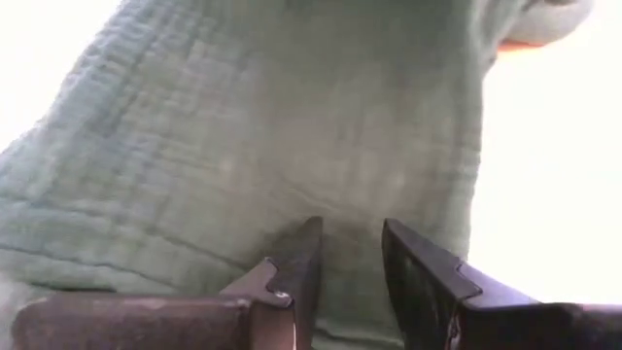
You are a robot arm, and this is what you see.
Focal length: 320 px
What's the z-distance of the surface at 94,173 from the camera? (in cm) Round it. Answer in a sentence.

The surface at 94,173 lies at roughly 11 cm from the camera.

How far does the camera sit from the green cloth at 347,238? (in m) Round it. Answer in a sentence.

Seen from the camera, the green cloth at 347,238 lies at a depth of 0.11 m.

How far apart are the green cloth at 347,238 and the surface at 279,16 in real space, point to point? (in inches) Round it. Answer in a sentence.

Taking depth into account, the green cloth at 347,238 and the surface at 279,16 are 4 in apart.

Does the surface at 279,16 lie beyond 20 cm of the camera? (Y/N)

N

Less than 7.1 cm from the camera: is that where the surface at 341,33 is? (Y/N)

N

